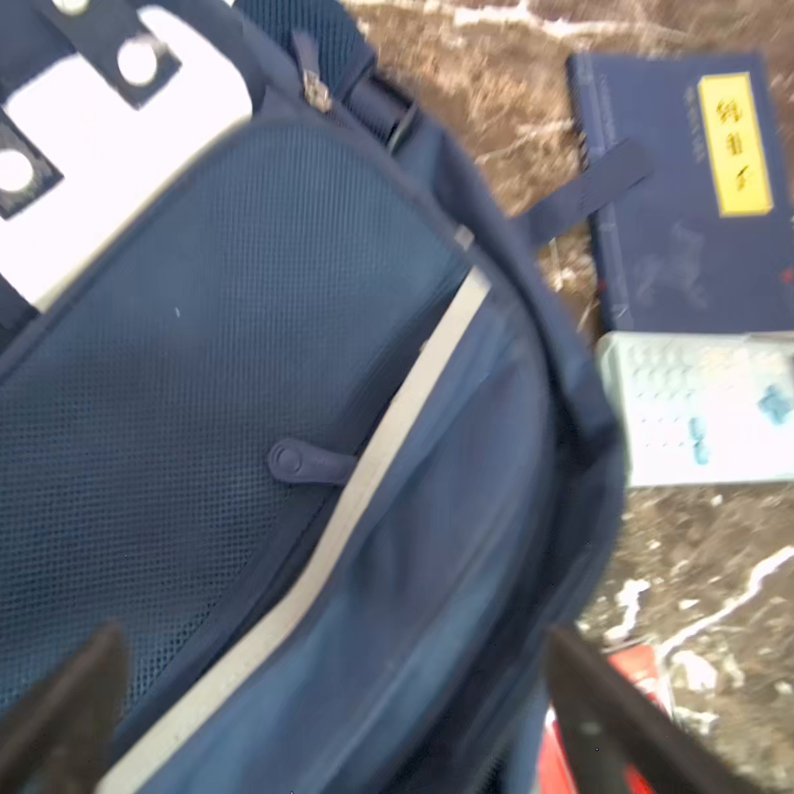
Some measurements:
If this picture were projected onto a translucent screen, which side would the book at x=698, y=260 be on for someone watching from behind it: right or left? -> left
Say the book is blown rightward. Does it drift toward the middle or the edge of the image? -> the edge
